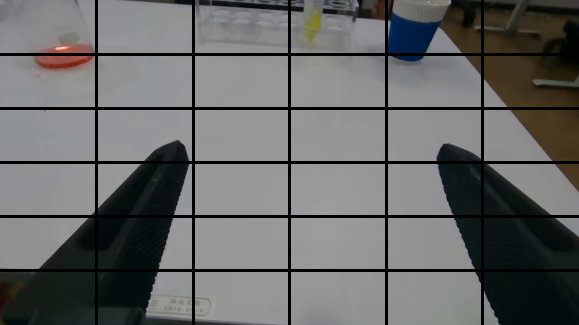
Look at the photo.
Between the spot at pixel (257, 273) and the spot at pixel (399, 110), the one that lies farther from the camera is the spot at pixel (399, 110).
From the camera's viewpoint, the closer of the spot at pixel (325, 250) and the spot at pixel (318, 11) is the spot at pixel (325, 250).
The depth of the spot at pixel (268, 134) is 35.5 cm.
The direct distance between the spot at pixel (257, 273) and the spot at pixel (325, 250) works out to 5.5 cm.
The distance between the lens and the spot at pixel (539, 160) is 35.1 cm.
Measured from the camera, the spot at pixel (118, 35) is 51.6 cm away.
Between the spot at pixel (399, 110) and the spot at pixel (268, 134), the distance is 17.2 cm.
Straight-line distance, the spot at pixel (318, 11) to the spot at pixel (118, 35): 31.8 cm.
